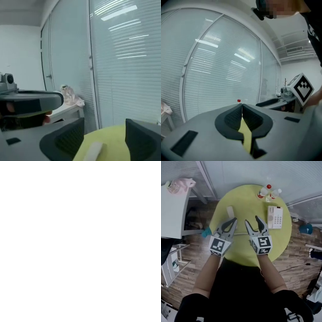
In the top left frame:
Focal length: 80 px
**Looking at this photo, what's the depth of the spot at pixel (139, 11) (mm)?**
It's roughly 287 mm from the lens.

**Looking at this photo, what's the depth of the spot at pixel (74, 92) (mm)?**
It's roughly 1001 mm from the lens.

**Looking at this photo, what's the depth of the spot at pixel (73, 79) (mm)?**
It's roughly 953 mm from the lens.

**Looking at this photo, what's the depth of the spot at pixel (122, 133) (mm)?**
It's roughly 352 mm from the lens.

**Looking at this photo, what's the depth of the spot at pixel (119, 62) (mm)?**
It's roughly 486 mm from the lens.

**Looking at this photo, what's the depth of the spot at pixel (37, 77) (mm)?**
It's roughly 2251 mm from the lens.

